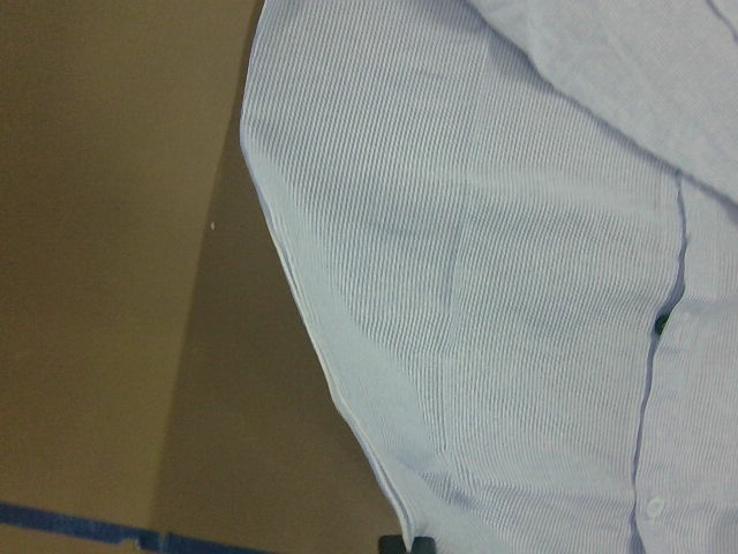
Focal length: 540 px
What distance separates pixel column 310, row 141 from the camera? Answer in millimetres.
302 mm
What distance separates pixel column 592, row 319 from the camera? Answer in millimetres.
330 mm
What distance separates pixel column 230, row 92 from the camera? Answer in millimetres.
301 mm
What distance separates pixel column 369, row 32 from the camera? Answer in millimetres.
314 mm
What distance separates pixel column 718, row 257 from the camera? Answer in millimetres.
348 mm
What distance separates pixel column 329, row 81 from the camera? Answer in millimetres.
308 mm
